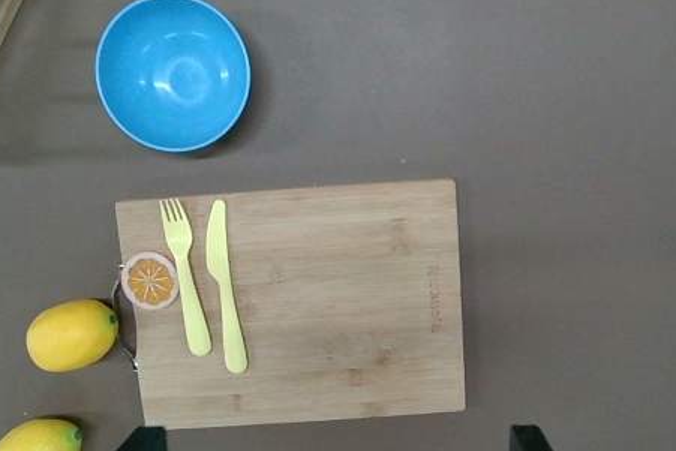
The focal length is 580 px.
Give me the width of the wooden cutting board at pixel x=346, y=279, please. Tell me briefly. Answer: The real width of the wooden cutting board at pixel x=346, y=279 is roughly 321 mm.
Width of the orange at pixel x=150, y=279 please. Tell me briefly. Answer: In reality, the orange at pixel x=150, y=279 is 55 mm wide.
Need depth of the orange at pixel x=150, y=279 from the camera. Tell me briefly. Answer: Relative to the camera, the orange at pixel x=150, y=279 sits at a depth of 567 mm.
